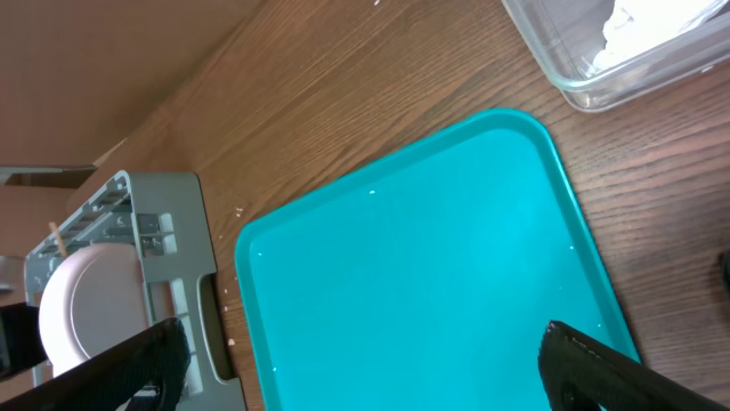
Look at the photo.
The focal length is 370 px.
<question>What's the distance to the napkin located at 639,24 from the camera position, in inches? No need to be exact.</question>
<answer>10 in</answer>
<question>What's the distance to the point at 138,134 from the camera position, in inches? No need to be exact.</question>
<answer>28 in</answer>
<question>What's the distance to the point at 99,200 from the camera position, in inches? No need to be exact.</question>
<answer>23 in</answer>
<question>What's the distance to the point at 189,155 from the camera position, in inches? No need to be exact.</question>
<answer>24 in</answer>
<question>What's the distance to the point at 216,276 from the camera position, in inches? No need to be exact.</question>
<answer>22 in</answer>
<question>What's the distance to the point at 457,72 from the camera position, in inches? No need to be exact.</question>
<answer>14 in</answer>
